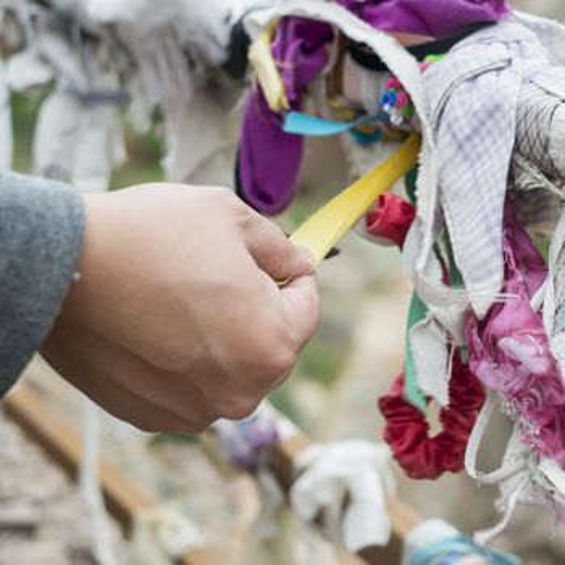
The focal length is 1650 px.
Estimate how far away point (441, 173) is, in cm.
62.4
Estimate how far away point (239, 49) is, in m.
0.782
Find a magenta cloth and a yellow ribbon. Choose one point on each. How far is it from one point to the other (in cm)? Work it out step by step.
Magenta cloth: pixel (267, 125), depth ≈ 74.9 cm
Yellow ribbon: pixel (354, 202), depth ≈ 65.4 cm
Difference across the image ≈ 5.9 cm
Depth difference = 74.9 - 65.4 = 9.5 cm
Total distance = √(difference across the image² + depth difference²) = √(5.9² + 9.5²) = 11.2 cm
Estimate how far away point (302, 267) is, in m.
0.583
